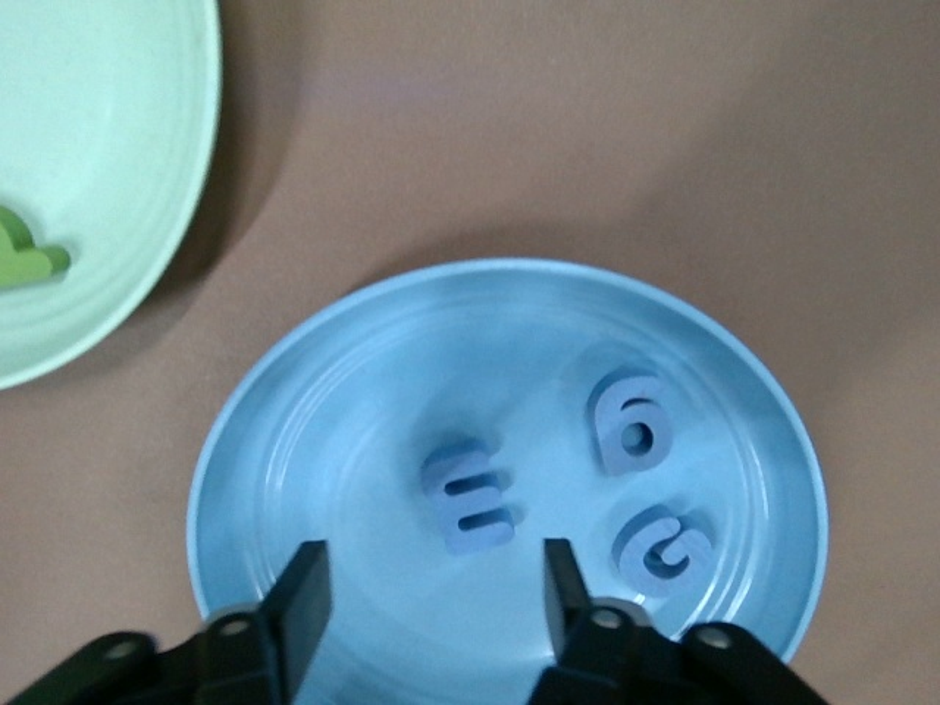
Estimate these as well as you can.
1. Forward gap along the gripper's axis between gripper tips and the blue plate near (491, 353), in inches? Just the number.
0.9
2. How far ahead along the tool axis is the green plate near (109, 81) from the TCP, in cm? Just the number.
1.1
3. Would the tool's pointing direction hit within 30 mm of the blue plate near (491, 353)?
No
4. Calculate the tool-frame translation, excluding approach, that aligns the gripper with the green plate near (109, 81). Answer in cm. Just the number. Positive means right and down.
(-9.1, -13.6)
